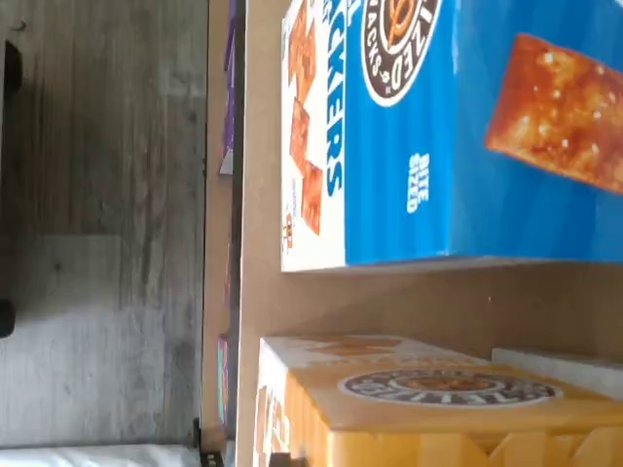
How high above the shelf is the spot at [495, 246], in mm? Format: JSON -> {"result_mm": 214}
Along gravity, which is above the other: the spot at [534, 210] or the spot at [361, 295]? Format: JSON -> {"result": "spot at [534, 210]"}
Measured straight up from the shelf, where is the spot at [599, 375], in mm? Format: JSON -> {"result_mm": 88}
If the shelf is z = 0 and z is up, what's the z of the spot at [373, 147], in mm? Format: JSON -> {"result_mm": 162}
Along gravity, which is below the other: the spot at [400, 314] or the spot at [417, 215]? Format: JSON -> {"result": "spot at [400, 314]"}
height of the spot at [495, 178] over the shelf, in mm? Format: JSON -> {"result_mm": 215}
